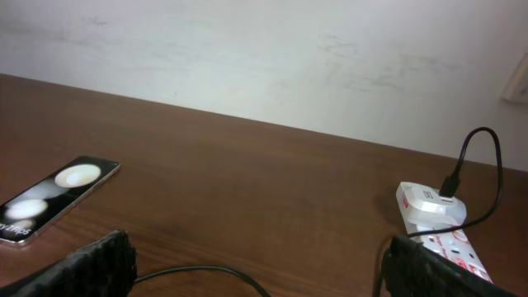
Query: Do we move right or left to line up with the phone?
Result: Left
Query: Question for the scene: gripper goes 30 centimetres ahead in its facing direction — is the phone still beyond it? Reply YES or NO.
Result: NO
